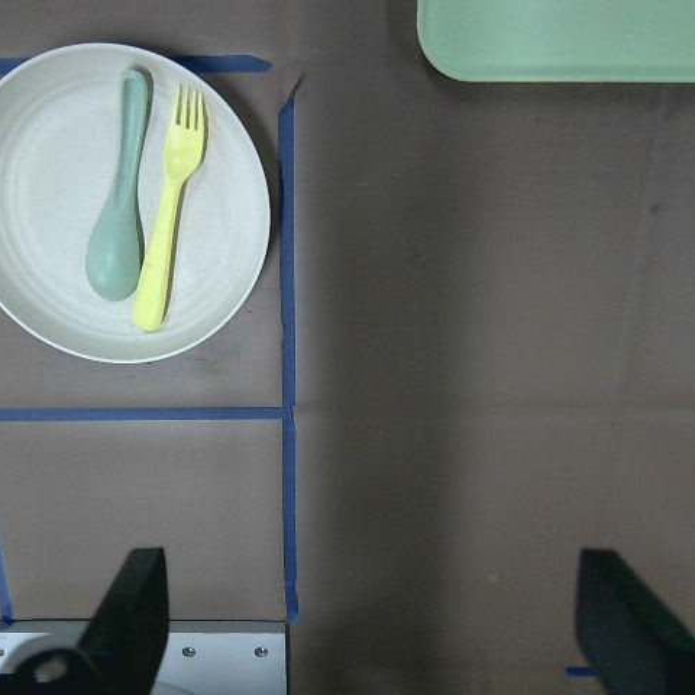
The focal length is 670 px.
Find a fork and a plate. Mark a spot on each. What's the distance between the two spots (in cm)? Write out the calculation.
Fork: at (184, 148), depth ≈ 42.9 cm
Plate: at (39, 144), depth ≈ 44.2 cm
Gap across the image ≈ 9.8 cm
Depth gap = 44.2 − 42.9 = 1.3 cm
Straight-line distance = √(gap across the image² + depth gap²) = √(9.8² + 1.3²) = 9.9 cm
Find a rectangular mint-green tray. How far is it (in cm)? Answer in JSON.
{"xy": [477, 39], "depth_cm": 41.8}
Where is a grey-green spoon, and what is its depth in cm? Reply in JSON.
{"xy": [113, 254], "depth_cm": 45.8}
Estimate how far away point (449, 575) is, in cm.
54.7
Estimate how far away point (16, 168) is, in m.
0.45
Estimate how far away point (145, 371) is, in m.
0.49
